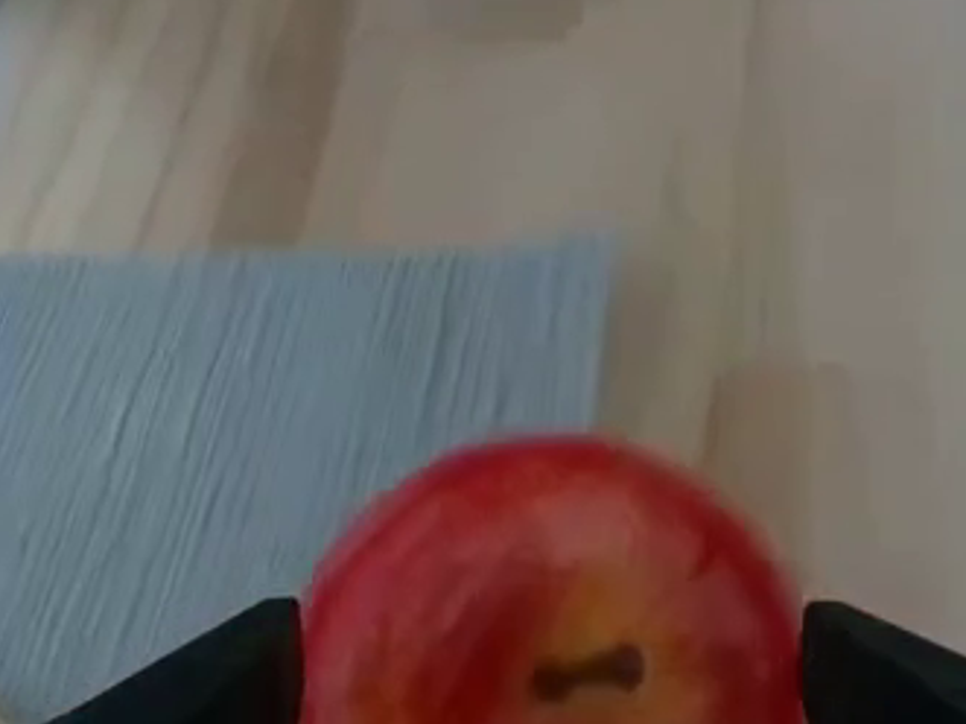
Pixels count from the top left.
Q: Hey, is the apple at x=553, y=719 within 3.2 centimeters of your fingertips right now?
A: yes
